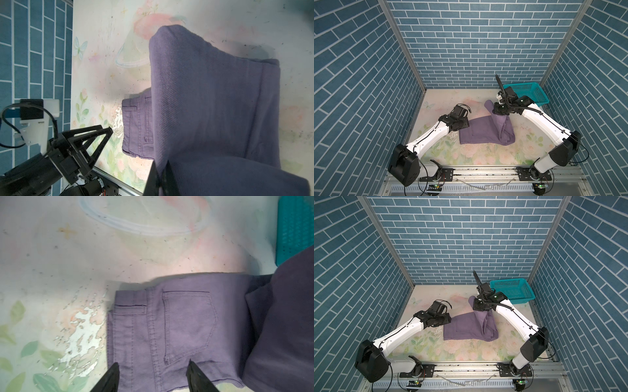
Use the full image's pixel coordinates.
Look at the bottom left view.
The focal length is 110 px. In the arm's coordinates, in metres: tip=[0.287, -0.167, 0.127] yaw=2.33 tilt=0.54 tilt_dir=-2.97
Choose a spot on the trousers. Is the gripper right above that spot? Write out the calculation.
Trousers: at (129, 340)
Where the gripper would land: (135, 331)
Gap right in the picture ≈ -0.010 m
Gap up in the picture ≈ -0.012 m
Picture right, in the arm's axes = (cos(yaw), sin(yaw)) = (cos(2.33), sin(2.33)) = (-0.688, 0.725)
Picture up, in the arm's axes = (-sin(yaw), cos(yaw)) = (-0.725, -0.688)
Move = gap right · picture right + gap up · picture up = -0.010 · (-0.688, 0.725) + (-0.012) · (-0.725, -0.688) = (0.016, 0.001) m
New position = tip + move = (0.287, -0.167) + (0.016, 0.001) = (0.303, -0.166) m
Length of the move = √(0.016² + 0.001²) = 0.016 m
Lined up (within 0.02 m)? 0.016 < 0.02, so yes
